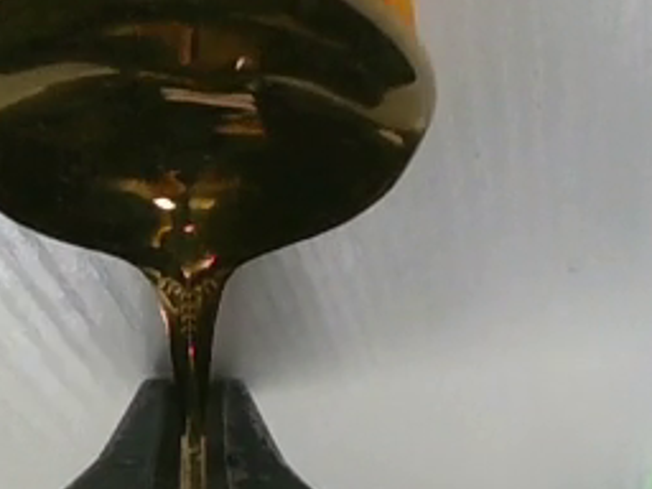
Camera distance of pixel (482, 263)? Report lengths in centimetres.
It's 12.8 cm away.
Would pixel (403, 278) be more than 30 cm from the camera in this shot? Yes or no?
No.
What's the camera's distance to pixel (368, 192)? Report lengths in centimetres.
About 10.2 cm from the camera.
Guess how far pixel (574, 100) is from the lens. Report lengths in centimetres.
10.7 cm, roughly.
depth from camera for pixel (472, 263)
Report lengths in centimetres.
12.8 cm or so.
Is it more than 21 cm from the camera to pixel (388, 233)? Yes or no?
No.
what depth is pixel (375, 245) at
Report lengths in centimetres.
Looks like 12.4 cm.
